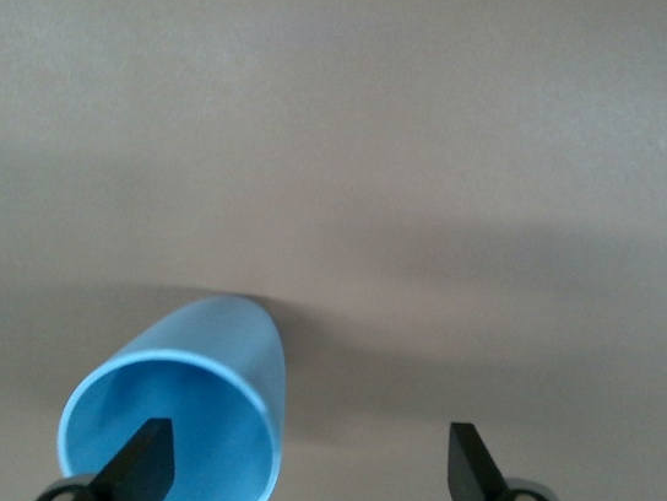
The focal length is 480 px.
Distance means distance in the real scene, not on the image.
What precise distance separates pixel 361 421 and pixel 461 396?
0.200 ft

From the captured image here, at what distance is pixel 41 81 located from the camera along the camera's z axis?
0.238m

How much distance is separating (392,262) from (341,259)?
0.028 meters

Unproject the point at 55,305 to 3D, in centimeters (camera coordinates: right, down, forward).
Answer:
(-15.2, 3.0, 26.2)

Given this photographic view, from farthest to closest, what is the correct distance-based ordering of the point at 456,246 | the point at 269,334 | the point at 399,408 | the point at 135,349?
the point at 399,408 > the point at 456,246 > the point at 269,334 > the point at 135,349

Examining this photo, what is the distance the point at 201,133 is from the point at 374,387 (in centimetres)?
16.8

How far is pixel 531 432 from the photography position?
280 millimetres

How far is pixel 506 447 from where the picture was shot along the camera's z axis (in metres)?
0.282

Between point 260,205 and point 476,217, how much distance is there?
11.5 cm

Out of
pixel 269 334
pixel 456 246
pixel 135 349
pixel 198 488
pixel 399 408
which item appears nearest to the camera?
pixel 135 349

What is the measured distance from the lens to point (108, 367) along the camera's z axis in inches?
6.45

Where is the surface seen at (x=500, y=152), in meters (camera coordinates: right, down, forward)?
(0.087, -0.051, 0.245)

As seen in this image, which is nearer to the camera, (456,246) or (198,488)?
(198,488)

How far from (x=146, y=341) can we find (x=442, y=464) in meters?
0.196

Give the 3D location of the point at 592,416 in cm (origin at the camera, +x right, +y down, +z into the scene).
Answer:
(15.6, 10.0, 27.8)

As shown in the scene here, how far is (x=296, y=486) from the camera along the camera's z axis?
0.287m

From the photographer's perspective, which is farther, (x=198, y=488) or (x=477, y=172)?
(x=477, y=172)

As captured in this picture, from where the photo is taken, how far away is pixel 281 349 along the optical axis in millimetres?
254

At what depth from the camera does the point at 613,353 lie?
0.269 metres

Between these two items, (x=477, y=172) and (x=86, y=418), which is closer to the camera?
(x=86, y=418)

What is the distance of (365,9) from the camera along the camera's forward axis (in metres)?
0.231

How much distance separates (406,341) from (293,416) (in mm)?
80

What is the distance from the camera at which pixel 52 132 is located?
0.243 m
